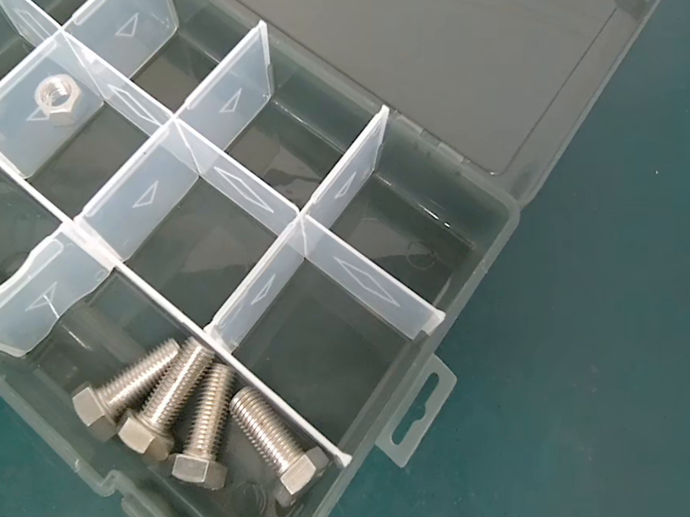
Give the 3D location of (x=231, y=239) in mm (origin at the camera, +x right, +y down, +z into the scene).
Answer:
(-61, -9, 282)

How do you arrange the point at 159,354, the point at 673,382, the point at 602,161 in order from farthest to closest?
the point at 602,161 > the point at 673,382 > the point at 159,354

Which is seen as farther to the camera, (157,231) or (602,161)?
(602,161)

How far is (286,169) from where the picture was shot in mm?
299

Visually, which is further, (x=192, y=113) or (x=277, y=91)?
(x=277, y=91)

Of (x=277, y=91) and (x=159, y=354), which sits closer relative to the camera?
(x=159, y=354)

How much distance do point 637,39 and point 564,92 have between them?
2.67 inches

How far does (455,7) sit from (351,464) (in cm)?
27.3

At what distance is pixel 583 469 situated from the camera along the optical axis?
10.16 inches

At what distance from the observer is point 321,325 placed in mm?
270

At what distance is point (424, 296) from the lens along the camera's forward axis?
10.97 inches

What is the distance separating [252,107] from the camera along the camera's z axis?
300mm

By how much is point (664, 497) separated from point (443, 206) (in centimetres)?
16.7

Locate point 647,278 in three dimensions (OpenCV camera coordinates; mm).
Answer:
(162, 11, 294)

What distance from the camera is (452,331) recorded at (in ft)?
0.91

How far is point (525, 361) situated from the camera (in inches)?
10.78

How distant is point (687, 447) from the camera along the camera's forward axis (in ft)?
0.87

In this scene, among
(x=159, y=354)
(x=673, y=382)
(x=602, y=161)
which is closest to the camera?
(x=159, y=354)

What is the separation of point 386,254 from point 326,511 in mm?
129

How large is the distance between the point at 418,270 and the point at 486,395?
6.8 cm

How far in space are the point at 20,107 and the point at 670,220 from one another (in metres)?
0.35

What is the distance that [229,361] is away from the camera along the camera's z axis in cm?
21.8

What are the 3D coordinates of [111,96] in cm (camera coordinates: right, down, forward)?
(-13.0, -8.4, 28.8)
